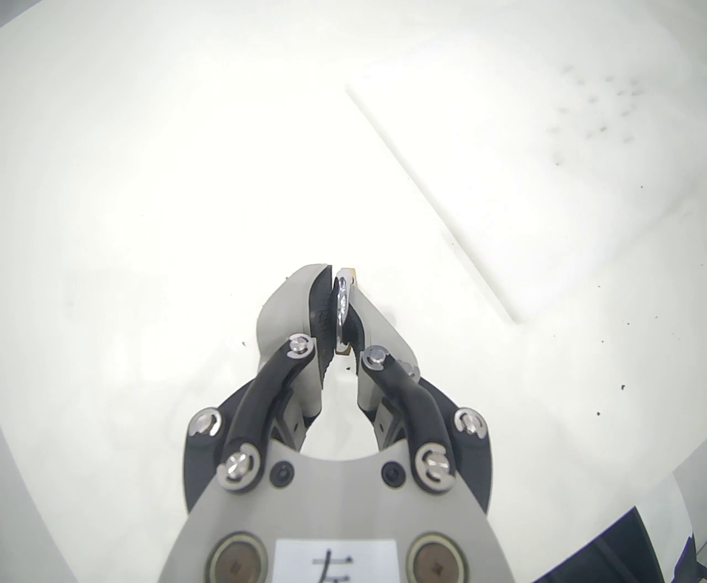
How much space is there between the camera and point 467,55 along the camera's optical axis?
18.0 centimetres

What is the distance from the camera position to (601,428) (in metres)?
0.166

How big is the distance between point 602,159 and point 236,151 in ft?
0.849

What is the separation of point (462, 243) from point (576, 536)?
0.724 feet

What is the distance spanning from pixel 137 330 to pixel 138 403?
46 mm

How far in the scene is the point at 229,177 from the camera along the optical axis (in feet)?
0.559

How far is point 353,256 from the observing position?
16.8cm

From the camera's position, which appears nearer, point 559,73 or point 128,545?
point 128,545

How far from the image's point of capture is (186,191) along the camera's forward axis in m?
0.169

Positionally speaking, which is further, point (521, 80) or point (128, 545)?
point (521, 80)

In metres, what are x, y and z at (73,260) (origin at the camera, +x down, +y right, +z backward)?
(-0.021, -0.179, -0.164)

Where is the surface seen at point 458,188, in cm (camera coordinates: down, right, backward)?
(-6.8, 7.6, -17.3)

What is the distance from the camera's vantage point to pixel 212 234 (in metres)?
0.167

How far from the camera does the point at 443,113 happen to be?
0.579 feet

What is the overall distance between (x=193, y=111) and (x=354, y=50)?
0.396ft

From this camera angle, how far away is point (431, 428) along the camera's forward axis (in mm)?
71
